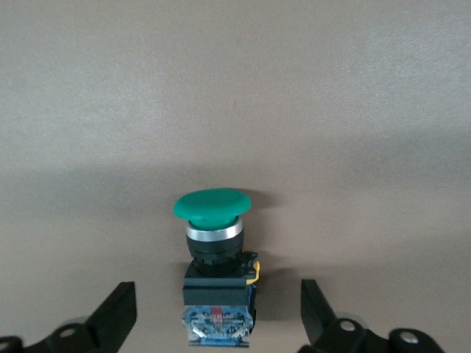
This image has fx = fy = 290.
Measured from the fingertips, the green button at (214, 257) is 0.03 m away.
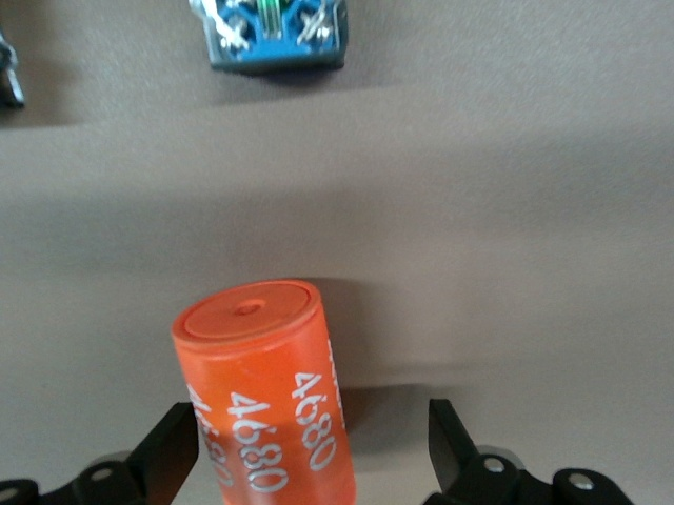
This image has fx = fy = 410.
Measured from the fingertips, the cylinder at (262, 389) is 0.06 m away.
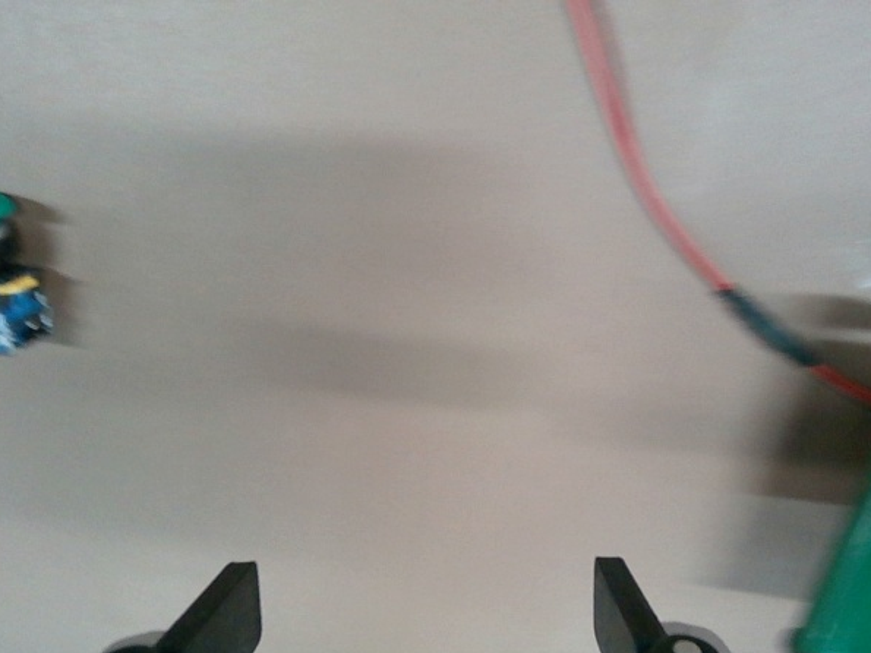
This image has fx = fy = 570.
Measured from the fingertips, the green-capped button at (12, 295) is 0.27 m away.
